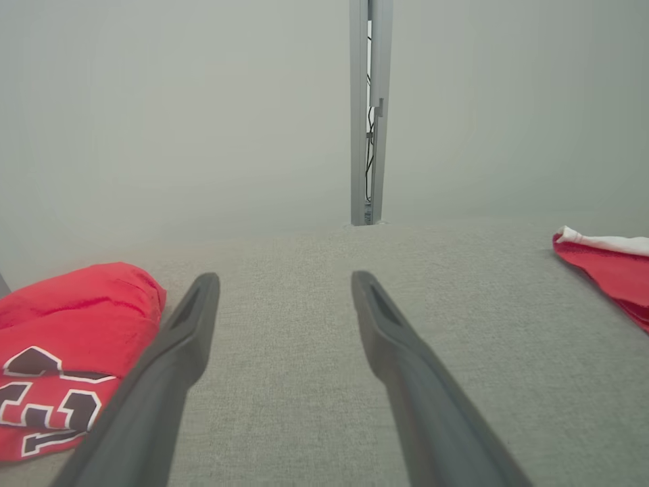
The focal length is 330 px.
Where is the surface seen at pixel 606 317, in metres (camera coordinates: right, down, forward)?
(0.216, 0.057, 0.274)

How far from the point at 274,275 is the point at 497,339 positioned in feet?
0.670

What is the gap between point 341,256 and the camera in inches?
15.19

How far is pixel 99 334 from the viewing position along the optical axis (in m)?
0.224

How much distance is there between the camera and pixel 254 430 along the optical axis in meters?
0.202

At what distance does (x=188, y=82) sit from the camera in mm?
586

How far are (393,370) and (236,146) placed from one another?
64.3 centimetres

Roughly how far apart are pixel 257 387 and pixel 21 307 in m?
0.201

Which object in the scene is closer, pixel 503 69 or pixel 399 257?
pixel 399 257

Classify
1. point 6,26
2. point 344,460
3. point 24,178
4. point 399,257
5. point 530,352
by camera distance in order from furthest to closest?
1. point 24,178
2. point 6,26
3. point 399,257
4. point 530,352
5. point 344,460

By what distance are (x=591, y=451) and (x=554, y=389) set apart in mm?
38

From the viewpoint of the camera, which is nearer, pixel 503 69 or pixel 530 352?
pixel 530 352

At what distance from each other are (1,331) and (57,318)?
41mm

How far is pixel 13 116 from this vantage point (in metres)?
0.571

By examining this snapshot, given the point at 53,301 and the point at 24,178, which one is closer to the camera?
the point at 53,301

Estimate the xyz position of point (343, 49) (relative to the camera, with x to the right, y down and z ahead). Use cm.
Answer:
(3.3, -34.4, 59.0)

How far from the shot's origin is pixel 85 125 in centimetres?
59.7

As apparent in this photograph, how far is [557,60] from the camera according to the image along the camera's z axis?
0.626 meters

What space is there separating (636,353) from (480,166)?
1.753 ft

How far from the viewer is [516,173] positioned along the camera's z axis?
0.725 meters

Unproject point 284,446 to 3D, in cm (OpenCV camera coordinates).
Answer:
(-2.3, 11.8, 19.3)

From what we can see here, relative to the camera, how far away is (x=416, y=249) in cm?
38.8

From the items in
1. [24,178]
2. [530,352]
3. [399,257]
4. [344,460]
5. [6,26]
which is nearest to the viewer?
[344,460]
